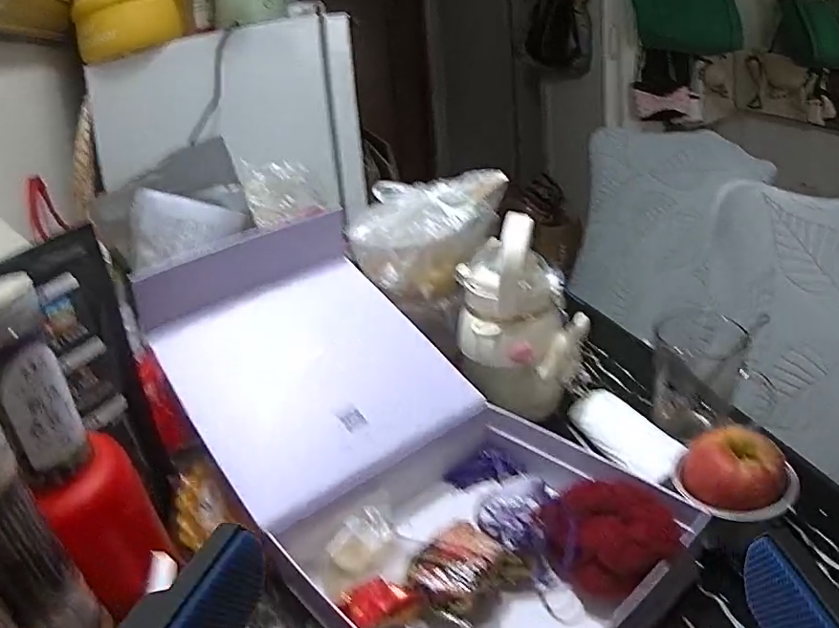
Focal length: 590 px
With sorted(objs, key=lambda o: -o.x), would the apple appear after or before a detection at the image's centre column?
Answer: before
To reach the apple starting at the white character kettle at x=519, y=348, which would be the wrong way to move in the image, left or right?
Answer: left
